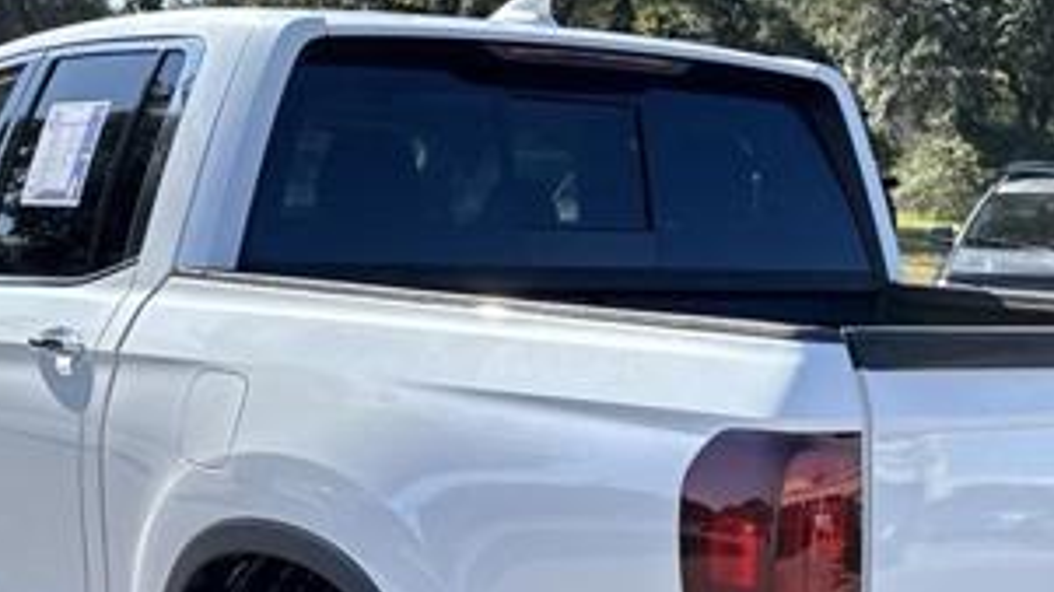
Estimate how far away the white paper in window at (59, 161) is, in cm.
478.1
